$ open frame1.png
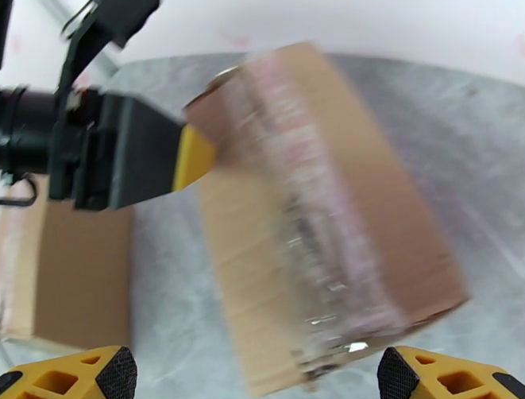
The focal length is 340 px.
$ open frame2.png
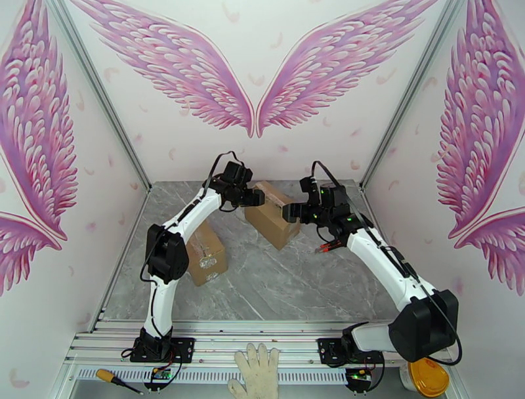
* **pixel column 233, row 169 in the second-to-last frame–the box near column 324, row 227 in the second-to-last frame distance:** 80 millimetres.
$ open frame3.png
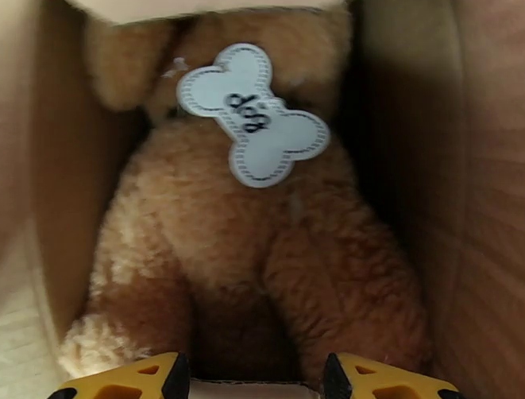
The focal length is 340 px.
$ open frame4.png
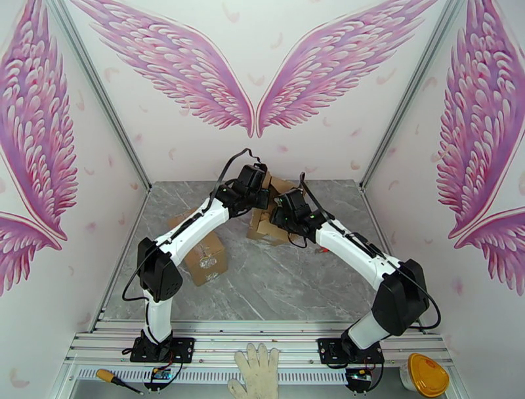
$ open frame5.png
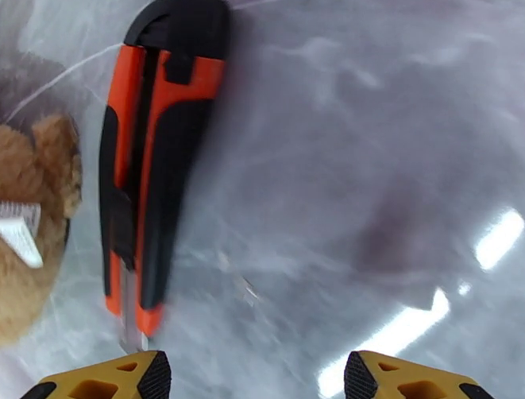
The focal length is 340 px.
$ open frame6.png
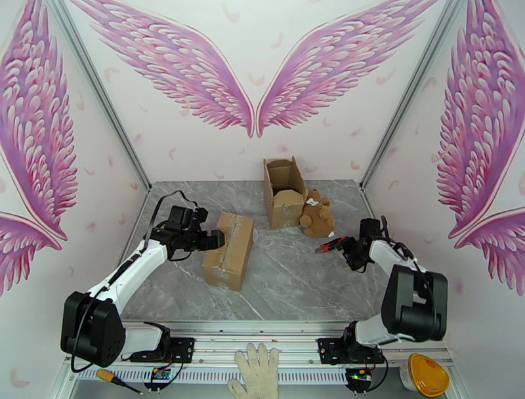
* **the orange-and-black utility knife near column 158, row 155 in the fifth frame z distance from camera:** 105 millimetres.
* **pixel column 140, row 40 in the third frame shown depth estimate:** 109 millimetres.
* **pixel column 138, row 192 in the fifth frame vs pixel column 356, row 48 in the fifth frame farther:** Pixel column 138, row 192 in the fifth frame.
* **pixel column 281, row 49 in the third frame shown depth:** 117 millimetres.
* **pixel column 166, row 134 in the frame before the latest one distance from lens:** 102 millimetres.
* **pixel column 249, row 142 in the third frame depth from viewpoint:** 118 millimetres.
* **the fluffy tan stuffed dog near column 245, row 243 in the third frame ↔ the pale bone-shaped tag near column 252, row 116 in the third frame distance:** 45 millimetres.
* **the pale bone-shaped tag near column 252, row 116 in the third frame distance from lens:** 119 millimetres.
